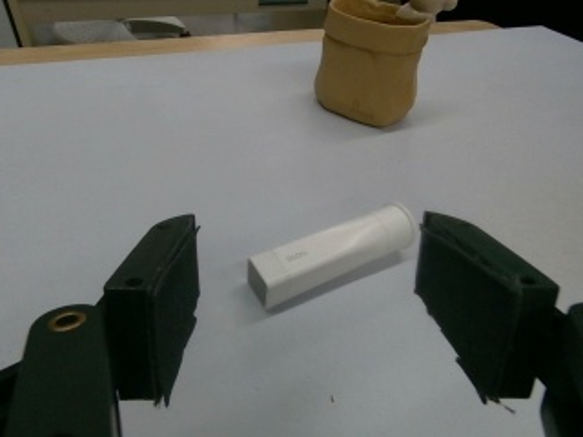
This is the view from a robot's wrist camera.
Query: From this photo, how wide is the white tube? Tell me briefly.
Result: Just about 2.2 cm.
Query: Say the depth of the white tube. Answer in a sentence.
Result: It's roughly 18.6 cm from the lens.
